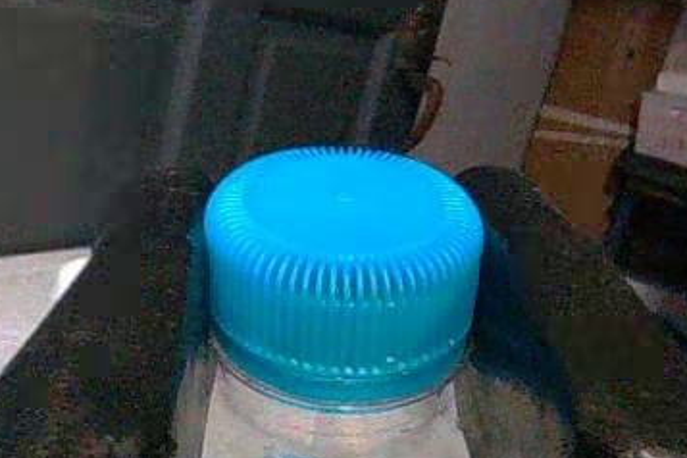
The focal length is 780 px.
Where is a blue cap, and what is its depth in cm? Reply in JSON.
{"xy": [343, 249], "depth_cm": 7.3}
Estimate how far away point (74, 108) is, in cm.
59.8
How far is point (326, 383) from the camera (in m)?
0.072
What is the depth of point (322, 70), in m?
0.830
